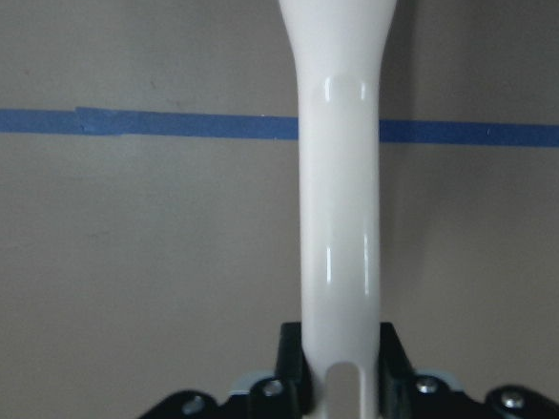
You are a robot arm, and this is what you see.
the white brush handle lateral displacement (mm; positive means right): -3
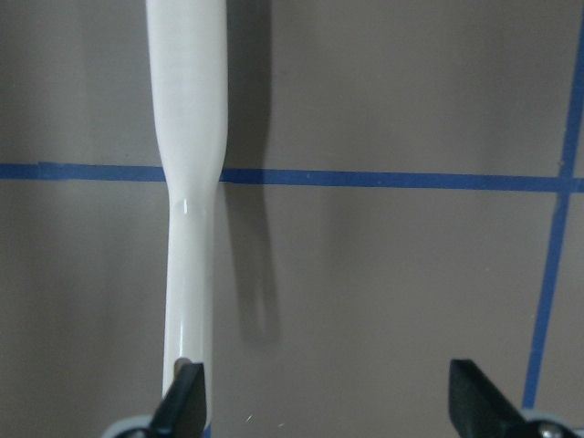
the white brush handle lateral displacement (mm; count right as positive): -63
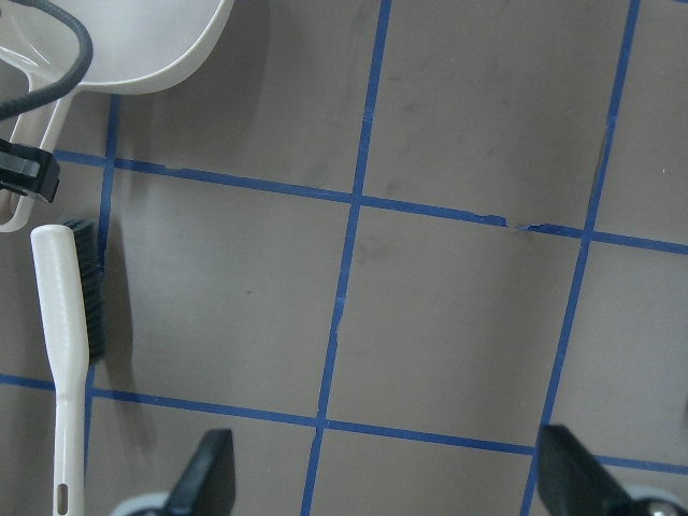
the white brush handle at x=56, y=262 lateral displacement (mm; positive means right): -270
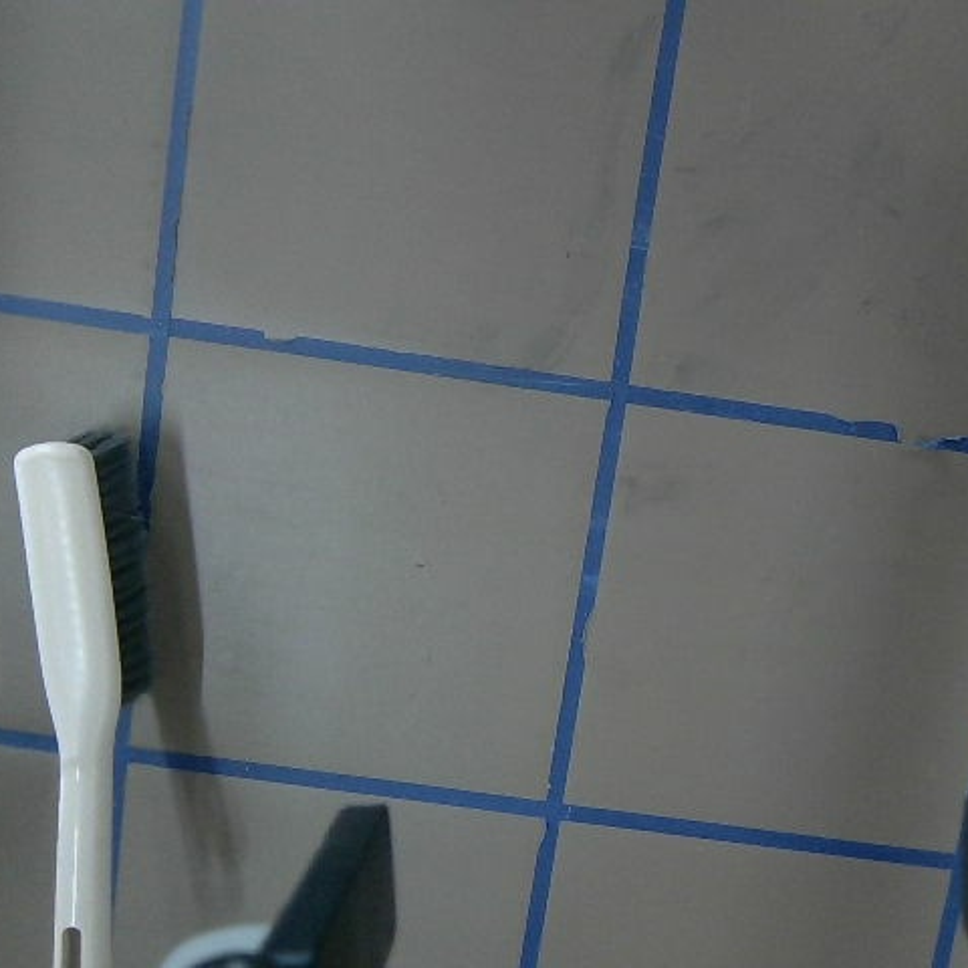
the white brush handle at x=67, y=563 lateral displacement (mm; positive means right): -271
